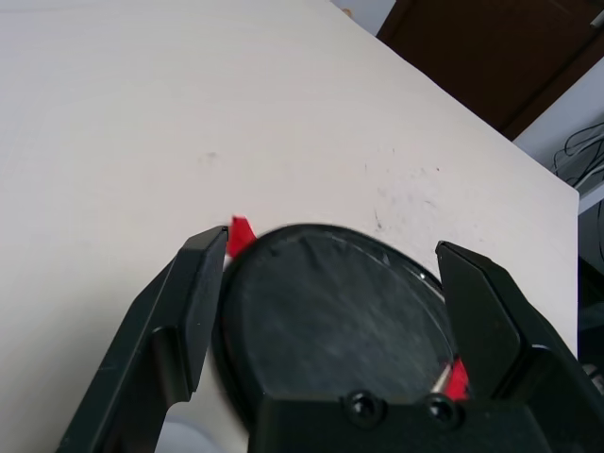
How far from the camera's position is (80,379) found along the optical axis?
0.569ft

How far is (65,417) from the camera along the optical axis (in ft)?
0.535

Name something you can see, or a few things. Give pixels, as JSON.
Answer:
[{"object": "case", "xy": [330, 327]}]

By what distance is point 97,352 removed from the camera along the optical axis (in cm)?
18.3
